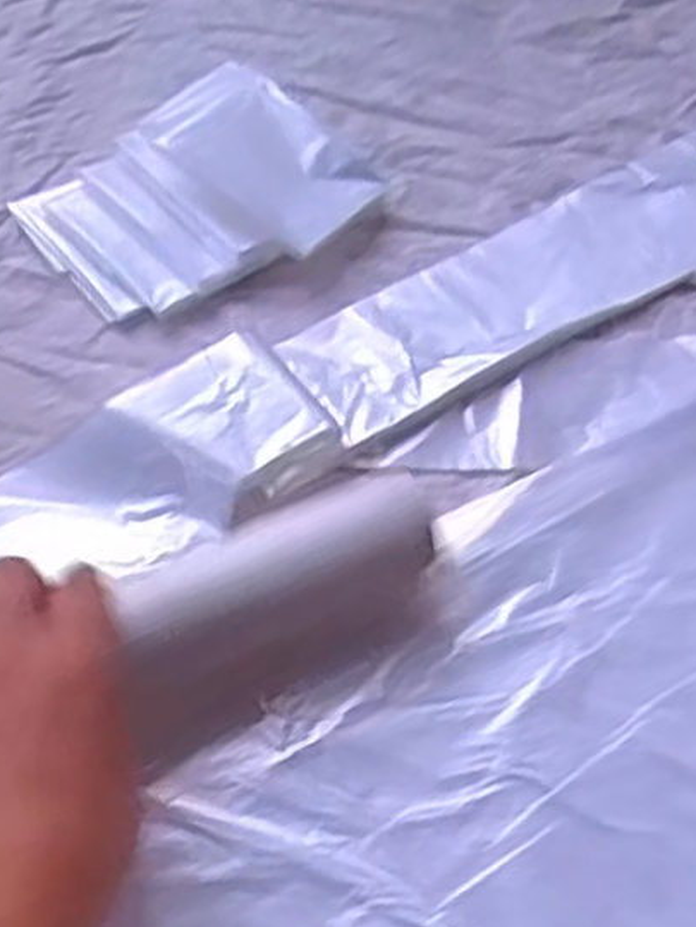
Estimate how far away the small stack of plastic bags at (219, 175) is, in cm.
51.5
